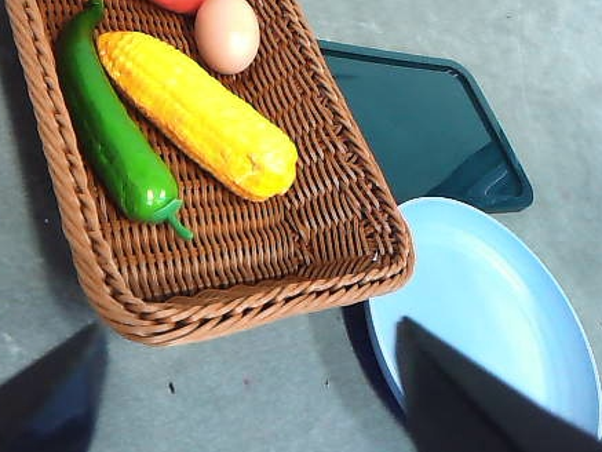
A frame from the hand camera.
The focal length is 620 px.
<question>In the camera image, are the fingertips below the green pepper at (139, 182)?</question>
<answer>Yes.</answer>
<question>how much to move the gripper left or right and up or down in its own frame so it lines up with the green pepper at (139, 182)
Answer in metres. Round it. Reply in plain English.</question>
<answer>You'd move 0.06 metres left and 0.04 metres down.</answer>
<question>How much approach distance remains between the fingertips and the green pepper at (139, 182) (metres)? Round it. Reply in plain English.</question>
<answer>The green pepper at (139, 182) is 0.20 metres ahead.</answer>
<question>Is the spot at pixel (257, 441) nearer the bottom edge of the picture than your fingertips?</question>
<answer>Yes.</answer>
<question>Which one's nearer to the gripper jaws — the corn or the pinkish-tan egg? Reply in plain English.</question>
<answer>That would be the corn.</answer>
